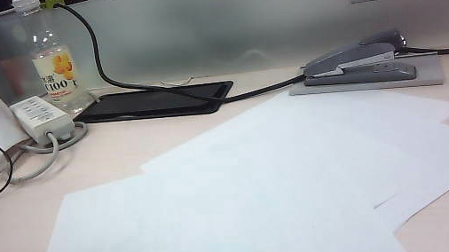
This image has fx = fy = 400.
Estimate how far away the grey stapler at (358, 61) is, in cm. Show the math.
Actual span ≈ 5.3 cm
Edges: (357, 42), (360, 82)
Span in pixels = √((360 - 357)² + (82 - 42)²) = 40 px
Distance = focal length · actual span / span in pixels = 400 · 5.3 / 40 = 53.0 cm
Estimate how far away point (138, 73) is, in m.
0.770
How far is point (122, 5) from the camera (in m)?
0.701
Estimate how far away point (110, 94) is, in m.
0.756
